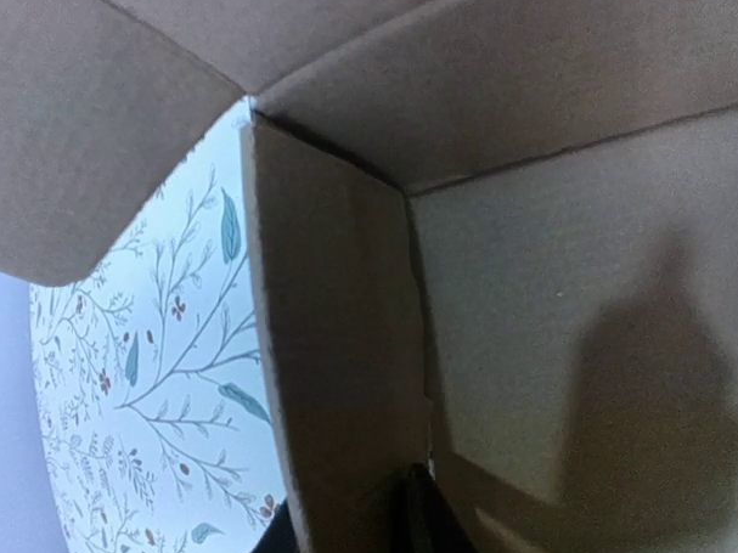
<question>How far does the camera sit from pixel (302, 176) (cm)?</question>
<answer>7.3 centimeters</answer>
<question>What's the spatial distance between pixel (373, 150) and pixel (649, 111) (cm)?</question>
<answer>6.5 centimeters</answer>
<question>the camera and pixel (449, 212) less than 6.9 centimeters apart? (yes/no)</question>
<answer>no</answer>
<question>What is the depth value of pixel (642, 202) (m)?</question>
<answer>0.082 meters</answer>
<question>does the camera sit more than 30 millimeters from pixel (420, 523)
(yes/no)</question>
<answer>yes</answer>
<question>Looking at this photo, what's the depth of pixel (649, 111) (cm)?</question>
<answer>7.4 centimeters</answer>
